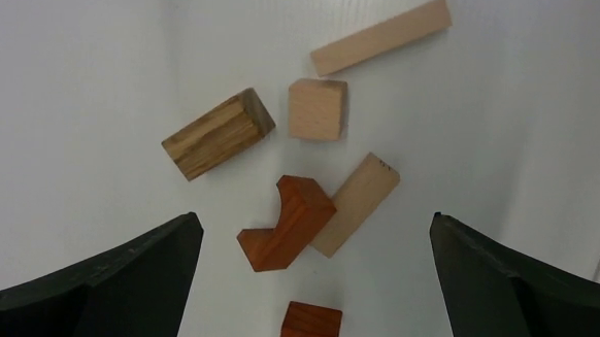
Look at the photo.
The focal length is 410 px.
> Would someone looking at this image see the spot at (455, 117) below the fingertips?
nope
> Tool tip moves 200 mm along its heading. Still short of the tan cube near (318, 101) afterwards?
nope
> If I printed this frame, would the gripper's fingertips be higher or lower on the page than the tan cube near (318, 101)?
lower
